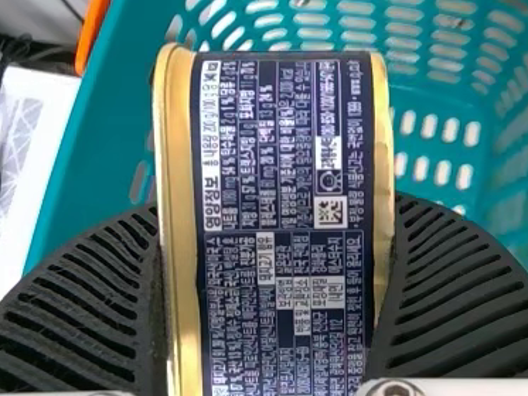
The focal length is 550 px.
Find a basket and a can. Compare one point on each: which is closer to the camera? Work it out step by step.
Basket: at (503, 17), depth ≈ 34.3 cm
Can: at (276, 177), depth ≈ 11.1 cm
Comparison: 11.1 < 34.3
Answer: can
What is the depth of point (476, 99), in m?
0.451
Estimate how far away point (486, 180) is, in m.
0.436
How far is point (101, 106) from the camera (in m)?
0.297
